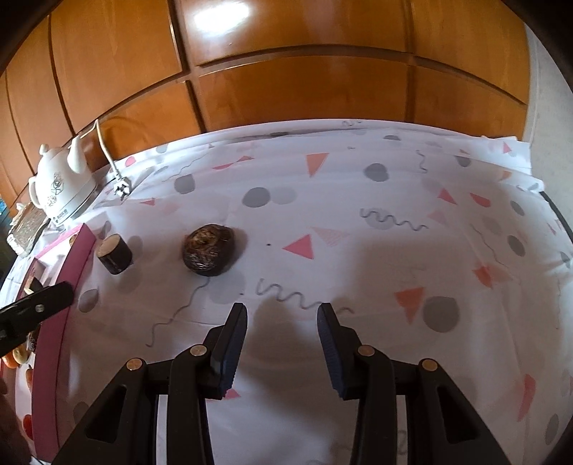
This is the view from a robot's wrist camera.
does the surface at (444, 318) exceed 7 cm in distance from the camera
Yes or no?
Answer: Yes.
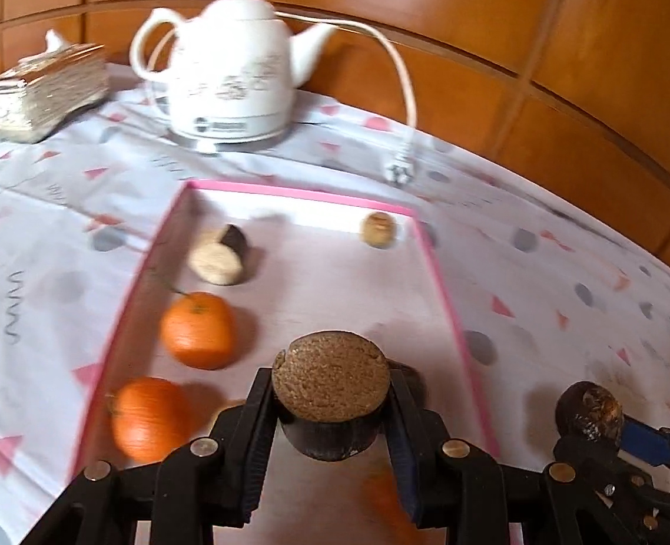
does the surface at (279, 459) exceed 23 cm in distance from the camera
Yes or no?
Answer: No.
